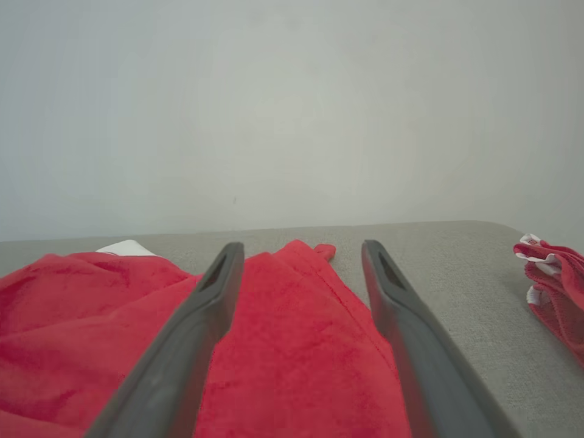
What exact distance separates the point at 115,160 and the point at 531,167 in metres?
0.83

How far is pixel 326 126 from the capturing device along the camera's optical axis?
0.57 metres

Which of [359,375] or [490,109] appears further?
[490,109]

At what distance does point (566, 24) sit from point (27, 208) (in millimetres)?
1089

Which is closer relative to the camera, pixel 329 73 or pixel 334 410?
pixel 334 410

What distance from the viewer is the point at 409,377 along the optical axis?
65 millimetres

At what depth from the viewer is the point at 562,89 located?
51.5 centimetres

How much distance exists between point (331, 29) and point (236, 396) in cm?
55.5

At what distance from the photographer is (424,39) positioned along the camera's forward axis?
20.06 inches

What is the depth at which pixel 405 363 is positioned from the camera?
0.07m

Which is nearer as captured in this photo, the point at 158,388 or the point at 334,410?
the point at 158,388

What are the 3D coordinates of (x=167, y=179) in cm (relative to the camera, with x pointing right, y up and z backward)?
(-24.5, 7.7, -61.5)

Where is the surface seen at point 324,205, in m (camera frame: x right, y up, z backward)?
(0.069, 0.027, -0.617)

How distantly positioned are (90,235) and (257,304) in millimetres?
578

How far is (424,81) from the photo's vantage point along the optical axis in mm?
531

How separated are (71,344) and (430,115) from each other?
607 mm

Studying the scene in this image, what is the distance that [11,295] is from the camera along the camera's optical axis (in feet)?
0.89

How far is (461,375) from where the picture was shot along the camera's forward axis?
5.6 cm

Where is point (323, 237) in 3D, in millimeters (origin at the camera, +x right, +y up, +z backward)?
(46, -26, -422)

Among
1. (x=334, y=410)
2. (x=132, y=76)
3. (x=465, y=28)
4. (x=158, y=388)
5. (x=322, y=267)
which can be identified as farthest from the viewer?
(x=132, y=76)

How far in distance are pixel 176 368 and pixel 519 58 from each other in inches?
27.31

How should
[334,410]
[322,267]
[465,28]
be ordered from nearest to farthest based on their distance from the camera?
1. [334,410]
2. [322,267]
3. [465,28]

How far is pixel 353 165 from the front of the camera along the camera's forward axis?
23.14 inches
